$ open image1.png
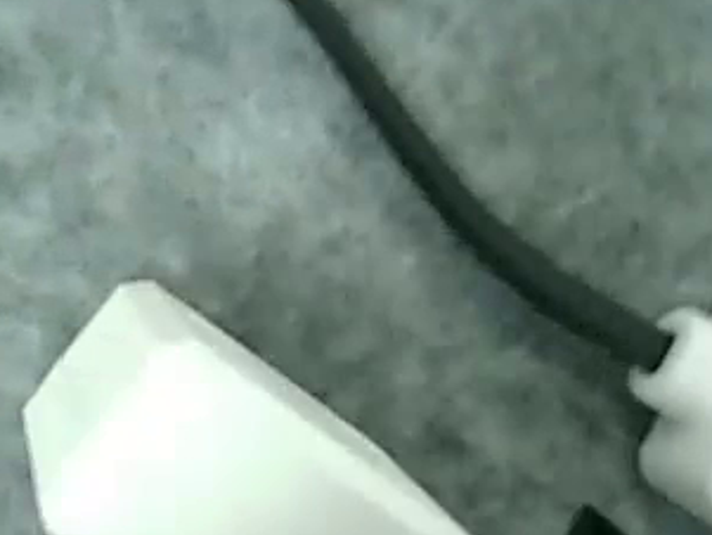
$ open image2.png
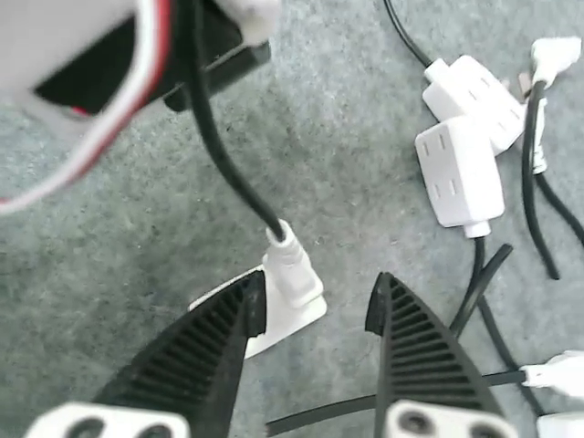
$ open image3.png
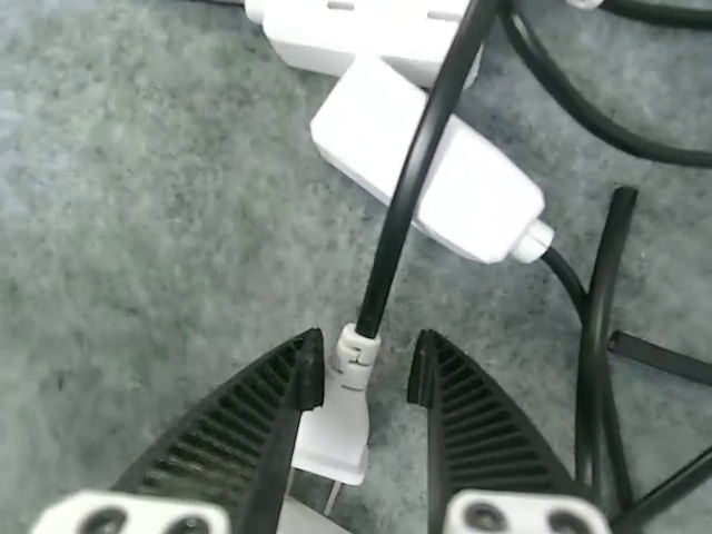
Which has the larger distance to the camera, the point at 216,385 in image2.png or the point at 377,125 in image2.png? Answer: point at 377,125 in image2.png
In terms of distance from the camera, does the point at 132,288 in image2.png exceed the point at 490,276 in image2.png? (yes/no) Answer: No
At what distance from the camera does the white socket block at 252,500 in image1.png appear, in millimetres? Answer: 91
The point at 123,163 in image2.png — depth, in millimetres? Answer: 174
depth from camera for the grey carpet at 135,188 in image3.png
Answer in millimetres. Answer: 135
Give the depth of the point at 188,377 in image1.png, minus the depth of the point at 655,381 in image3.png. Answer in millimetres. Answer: -41
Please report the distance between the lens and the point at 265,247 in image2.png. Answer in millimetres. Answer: 185
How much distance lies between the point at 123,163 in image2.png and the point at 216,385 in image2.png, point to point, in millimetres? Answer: 121
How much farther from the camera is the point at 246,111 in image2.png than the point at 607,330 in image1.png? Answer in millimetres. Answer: 65
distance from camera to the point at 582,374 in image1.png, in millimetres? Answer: 135
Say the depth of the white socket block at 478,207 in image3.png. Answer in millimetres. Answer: 103
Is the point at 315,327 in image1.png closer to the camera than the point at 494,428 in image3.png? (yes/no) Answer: No
